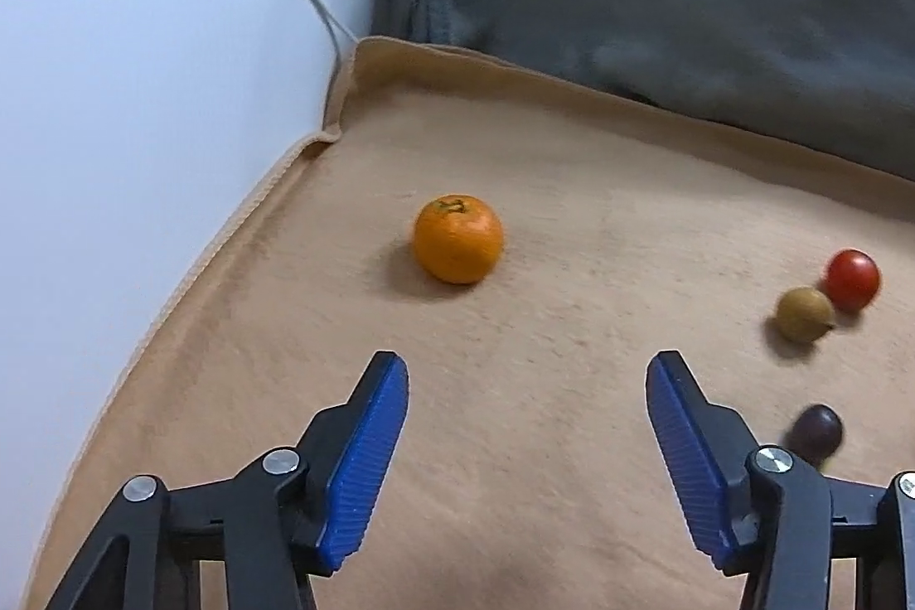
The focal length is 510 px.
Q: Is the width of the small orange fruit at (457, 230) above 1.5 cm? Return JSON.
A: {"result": true}
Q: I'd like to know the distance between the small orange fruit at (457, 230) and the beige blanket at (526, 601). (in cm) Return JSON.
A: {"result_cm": 13.3}
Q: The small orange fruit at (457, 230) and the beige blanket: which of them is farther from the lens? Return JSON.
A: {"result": "small orange fruit"}
